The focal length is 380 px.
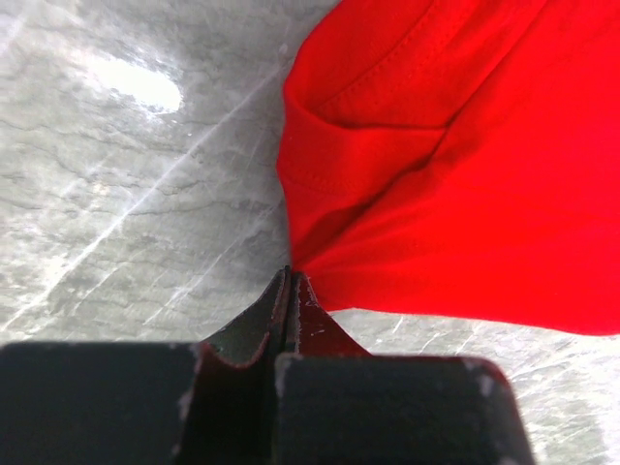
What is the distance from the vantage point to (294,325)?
0.298 feet

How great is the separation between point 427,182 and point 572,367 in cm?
19.5

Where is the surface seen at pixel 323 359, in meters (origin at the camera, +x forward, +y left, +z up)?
(0.033, -0.001, -0.011)

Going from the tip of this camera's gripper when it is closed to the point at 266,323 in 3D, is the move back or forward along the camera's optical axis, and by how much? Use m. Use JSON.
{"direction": "back", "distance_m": 0.058}

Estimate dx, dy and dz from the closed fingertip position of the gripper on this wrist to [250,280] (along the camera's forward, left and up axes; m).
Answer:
(0.007, 0.018, -0.001)

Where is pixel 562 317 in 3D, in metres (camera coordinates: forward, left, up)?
(0.176, -0.119, -0.039)

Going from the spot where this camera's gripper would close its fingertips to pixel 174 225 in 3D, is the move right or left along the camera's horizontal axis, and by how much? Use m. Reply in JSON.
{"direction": "left", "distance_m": 0.042}

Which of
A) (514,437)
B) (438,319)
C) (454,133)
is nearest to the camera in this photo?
(514,437)

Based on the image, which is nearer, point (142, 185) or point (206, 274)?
point (142, 185)

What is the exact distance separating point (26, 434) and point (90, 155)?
0.106 metres

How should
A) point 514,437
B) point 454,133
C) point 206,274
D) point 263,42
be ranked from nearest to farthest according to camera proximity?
point 514,437, point 263,42, point 454,133, point 206,274

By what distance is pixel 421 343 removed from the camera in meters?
0.199

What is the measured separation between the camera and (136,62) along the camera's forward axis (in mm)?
103

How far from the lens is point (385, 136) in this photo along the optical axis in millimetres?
125

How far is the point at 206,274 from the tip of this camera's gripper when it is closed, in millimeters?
35

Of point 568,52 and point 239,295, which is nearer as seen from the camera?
point 568,52

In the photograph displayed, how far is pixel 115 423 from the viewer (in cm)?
3.0

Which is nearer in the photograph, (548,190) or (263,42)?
(263,42)

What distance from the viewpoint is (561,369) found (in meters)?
0.239

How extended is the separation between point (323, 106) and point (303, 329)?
70 mm

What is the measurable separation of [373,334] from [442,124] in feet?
0.353

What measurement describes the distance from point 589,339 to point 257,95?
237mm

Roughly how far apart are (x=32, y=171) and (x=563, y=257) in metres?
0.200

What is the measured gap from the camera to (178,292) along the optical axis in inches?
6.06

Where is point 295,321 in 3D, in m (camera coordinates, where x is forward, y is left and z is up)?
(0.094, 0.003, -0.021)

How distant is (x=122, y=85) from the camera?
0.106 meters

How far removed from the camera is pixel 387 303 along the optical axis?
16.5cm
